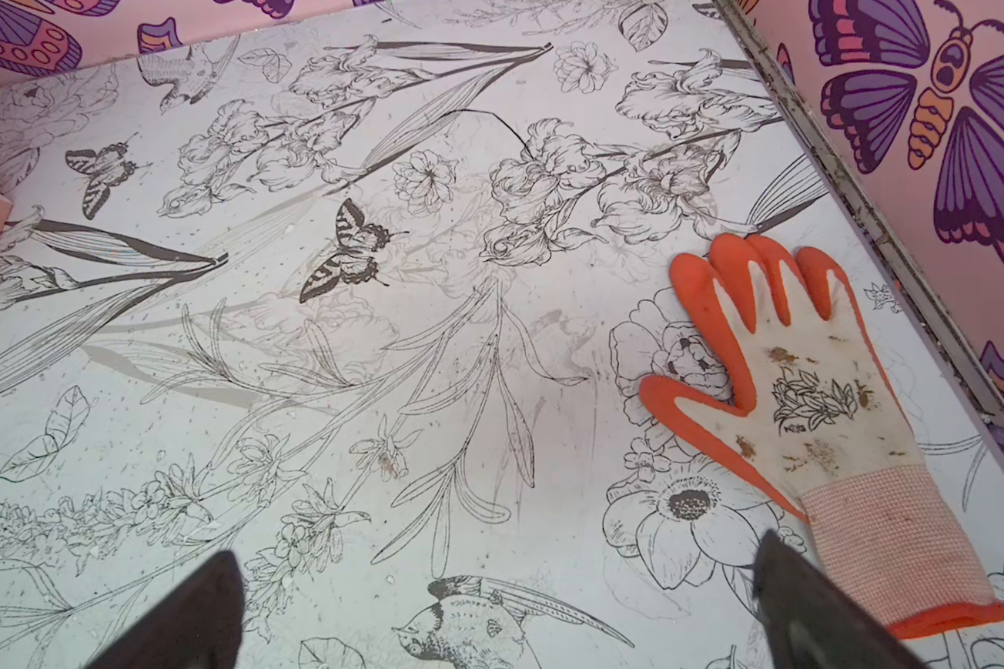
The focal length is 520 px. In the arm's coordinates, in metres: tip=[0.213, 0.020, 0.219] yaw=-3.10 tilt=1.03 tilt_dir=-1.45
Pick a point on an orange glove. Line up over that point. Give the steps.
Orange glove: at (804, 376)
Spot straight below the gripper: (548, 609)
Gap right in the picture ≈ 0.156 m
Gap up in the picture ≈ 0.107 m
Picture right, in the arm's axes = (cos(yaw), sin(yaw)) = (cos(-3.10), sin(-3.10)) = (-0.999, -0.042)
Picture up, in the arm's axes = (-sin(yaw), cos(yaw)) = (0.042, -0.999)
Move = gap right × picture right + gap up × picture up = 0.156 × (-0.999, -0.042) + 0.107 × (0.042, -0.999) = (-0.151, -0.113) m
Target = tip + move = (0.213, 0.020) + (-0.151, -0.113) = (0.062, -0.093) m
Length of the move = √((-0.151)² + (-0.113)²) = 0.189 m
Lined up before moving (within 0.02 m)? 0.189 ≥ 0.02, so no
